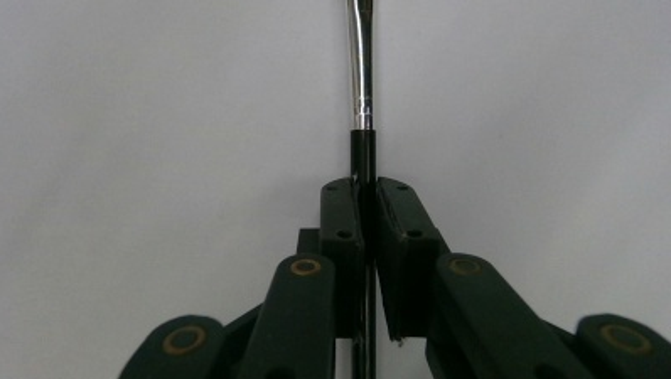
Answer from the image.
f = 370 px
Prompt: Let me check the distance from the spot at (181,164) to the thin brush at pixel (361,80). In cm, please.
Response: They're about 5.9 centimeters apart.

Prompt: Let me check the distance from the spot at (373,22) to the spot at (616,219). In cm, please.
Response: They're about 9.4 centimeters apart.

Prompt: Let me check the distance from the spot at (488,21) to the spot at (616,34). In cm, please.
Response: They're about 3.8 centimeters apart.

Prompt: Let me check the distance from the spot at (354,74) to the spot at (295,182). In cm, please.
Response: They're about 3.6 centimeters apart.

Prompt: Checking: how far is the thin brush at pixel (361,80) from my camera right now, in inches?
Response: Looks like 4.2 inches.

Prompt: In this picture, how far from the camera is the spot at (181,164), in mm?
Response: Close to 108 millimeters.

